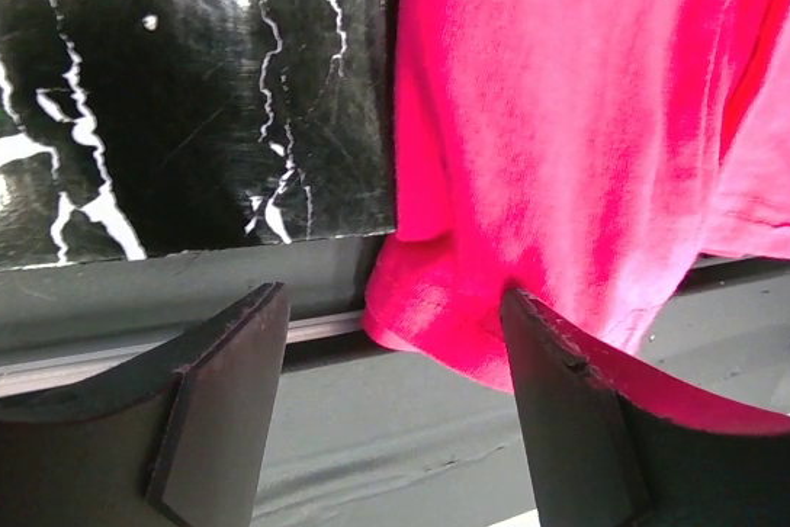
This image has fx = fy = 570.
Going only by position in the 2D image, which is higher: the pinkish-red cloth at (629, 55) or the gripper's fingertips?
the pinkish-red cloth at (629, 55)
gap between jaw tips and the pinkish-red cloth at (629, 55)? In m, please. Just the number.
0.085
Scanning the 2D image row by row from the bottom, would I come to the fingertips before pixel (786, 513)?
no
